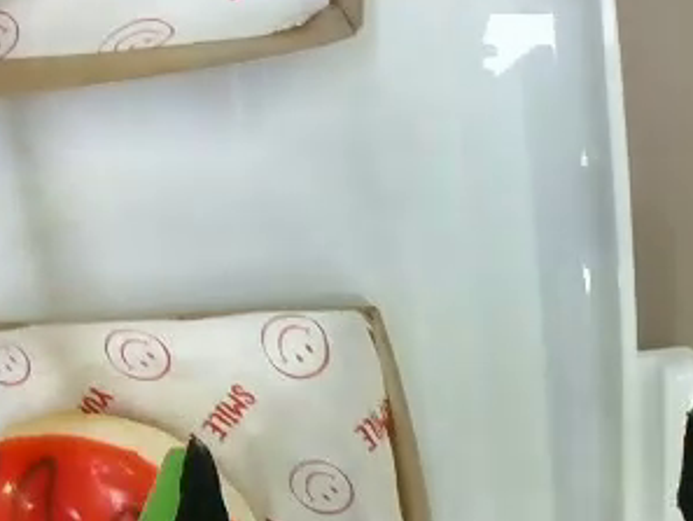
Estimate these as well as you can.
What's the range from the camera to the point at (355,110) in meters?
about 0.190 m
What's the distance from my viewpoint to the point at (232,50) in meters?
about 0.167 m
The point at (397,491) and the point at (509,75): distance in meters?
about 0.110 m
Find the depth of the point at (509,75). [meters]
about 0.180 m
